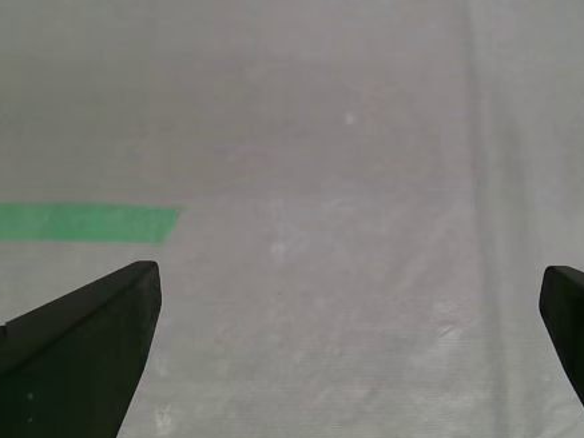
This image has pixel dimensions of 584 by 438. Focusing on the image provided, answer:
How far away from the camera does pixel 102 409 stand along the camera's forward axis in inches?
3.33

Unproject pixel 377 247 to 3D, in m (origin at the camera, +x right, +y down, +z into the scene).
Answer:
(0.044, 0.015, 0.266)

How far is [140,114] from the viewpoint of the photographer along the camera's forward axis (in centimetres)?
27.4

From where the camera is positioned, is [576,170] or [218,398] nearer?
[218,398]

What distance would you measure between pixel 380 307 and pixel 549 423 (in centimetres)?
9.9

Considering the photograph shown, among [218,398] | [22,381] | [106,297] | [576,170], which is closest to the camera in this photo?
[22,381]

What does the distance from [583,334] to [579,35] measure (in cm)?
27.1

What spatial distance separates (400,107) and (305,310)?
122mm

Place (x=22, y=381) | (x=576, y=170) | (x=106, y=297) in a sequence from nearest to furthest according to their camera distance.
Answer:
(x=22, y=381) < (x=106, y=297) < (x=576, y=170)

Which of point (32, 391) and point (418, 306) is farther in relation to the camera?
point (418, 306)

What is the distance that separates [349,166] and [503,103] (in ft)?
0.319

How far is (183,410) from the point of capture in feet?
0.806

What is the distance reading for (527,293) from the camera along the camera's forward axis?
10.40 inches

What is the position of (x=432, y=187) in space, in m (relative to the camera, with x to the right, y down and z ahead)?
(0.075, -0.017, 0.274)

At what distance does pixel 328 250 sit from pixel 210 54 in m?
0.127

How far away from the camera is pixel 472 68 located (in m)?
0.289

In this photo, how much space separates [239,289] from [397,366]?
8.6 cm

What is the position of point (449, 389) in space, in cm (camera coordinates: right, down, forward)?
(7.7, 8.3, 25.3)

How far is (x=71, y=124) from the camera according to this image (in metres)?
0.271

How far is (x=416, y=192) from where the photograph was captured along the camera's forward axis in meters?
0.273

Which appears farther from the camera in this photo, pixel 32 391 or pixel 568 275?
pixel 568 275

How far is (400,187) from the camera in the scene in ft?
0.896

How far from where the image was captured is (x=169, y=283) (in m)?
0.258
